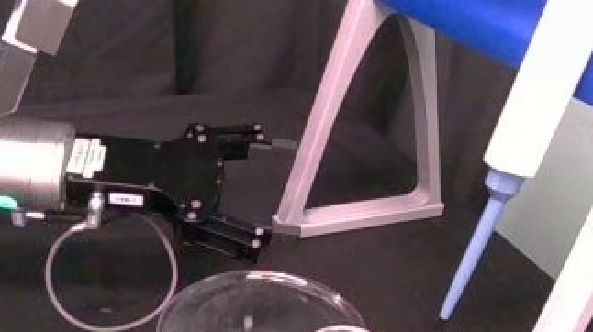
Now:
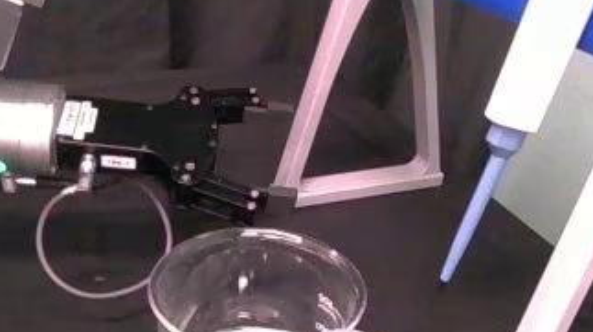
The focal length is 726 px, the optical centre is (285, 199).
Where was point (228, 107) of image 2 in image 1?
[233, 143]
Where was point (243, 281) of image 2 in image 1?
[248, 321]
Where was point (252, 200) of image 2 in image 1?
[256, 238]
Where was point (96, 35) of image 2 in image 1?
[102, 62]
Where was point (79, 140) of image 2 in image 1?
[88, 178]
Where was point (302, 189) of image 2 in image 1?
[304, 221]
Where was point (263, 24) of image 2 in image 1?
[267, 51]
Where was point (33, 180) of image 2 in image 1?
[43, 214]
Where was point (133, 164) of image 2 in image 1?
[140, 201]
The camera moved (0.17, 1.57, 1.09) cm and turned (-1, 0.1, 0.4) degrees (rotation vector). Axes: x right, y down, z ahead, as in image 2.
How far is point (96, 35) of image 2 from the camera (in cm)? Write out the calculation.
Same point in image 1: (102, 62)
Lens distortion: small
Corrected for the turn = (102, 62) rotated by (1, -0.1, -0.4) degrees = (99, 50)
Shift in y = 50 − 35 = 15 px
Pixels from centre = 50 − 199 = -149 px
Depth = (focal length × move down − pixels from centre × move ahead) ÷ shift = (726 × 1.57 − (-149) × 1.09) ÷ 15 = (1139.82 − (-162.41)) ÷ 15 = 1302.23 ÷ 15 = 86.8 cm
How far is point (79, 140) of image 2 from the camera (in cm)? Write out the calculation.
Same point in image 1: (88, 178)
Lens distortion: small
Corrected for the turn = (88, 178) rotated by (1, -0.1, -0.4) degrees = (86, 167)
Shift in y = 167 − 140 = 27 px
Pixels from centre = 167 − 199 = -32 px
Depth = (focal length × move down − pixels from centre × move ahead) ÷ shift = (726 × 1.57 − (-32) × 1.09) ÷ 27 = (1139.82 − (-34.88)) ÷ 27 = 1174.7 ÷ 27 = 43.5 cm
